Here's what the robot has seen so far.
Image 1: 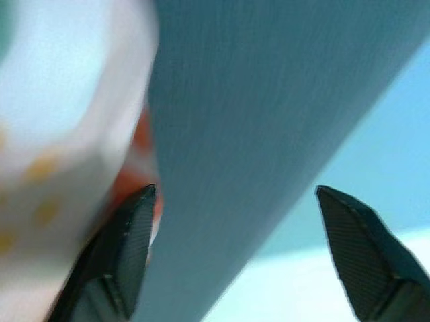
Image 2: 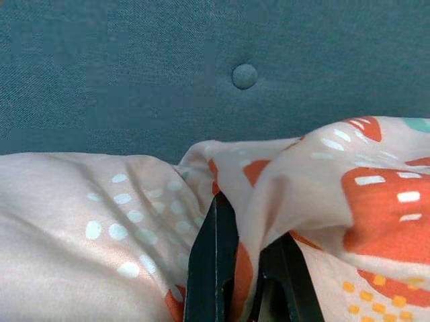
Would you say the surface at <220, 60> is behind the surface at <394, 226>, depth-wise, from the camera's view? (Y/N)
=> Y
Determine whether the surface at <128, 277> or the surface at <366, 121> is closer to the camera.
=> the surface at <128, 277>
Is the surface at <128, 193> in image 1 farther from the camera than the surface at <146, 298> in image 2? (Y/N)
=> Y
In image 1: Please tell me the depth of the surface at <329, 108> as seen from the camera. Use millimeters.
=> 223 mm
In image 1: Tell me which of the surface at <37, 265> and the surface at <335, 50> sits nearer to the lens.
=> the surface at <37, 265>
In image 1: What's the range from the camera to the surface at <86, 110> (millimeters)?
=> 82 mm
